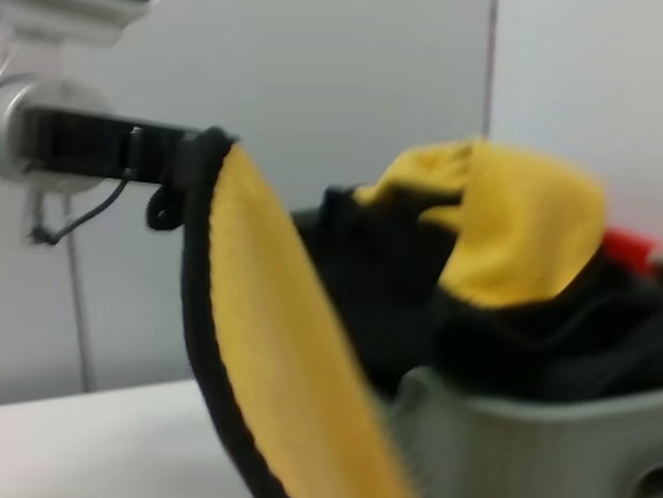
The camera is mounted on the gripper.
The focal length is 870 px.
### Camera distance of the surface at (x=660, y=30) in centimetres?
Estimated at 61.3cm.

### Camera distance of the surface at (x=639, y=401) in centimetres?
Estimated at 38.6cm.

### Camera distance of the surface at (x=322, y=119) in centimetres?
Estimated at 78.3cm.

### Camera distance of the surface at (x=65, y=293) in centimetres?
Estimated at 76.1cm.

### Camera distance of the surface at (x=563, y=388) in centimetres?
Estimated at 39.2cm.

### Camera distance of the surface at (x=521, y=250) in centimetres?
Estimated at 49.4cm.

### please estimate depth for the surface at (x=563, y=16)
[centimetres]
Close to 71.1cm.

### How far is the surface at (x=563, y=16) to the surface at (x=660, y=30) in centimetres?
Somewhere around 11.3cm.

